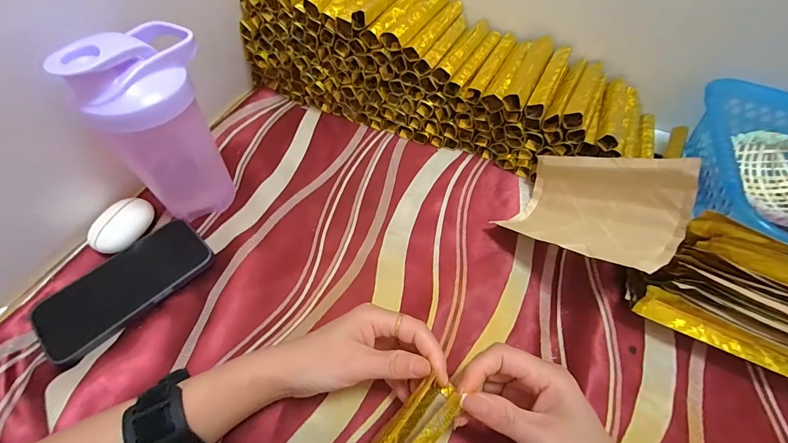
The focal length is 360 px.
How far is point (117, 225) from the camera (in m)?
0.35
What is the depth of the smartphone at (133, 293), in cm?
34.0
